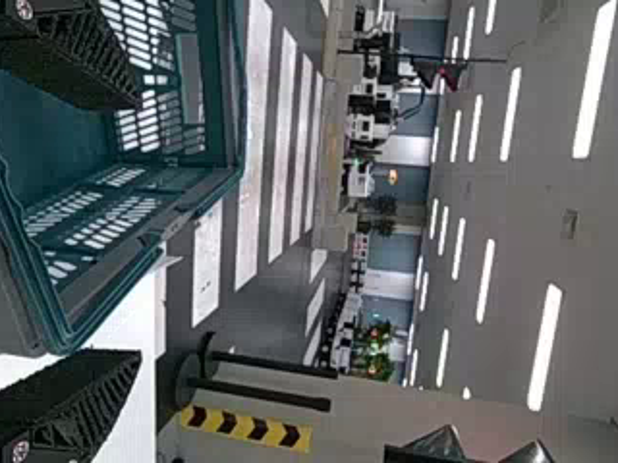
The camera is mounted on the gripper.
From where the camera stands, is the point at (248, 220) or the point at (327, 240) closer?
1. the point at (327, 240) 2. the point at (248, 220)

2

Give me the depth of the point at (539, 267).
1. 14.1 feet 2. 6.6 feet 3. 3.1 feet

1

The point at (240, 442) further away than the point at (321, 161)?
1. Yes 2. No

2

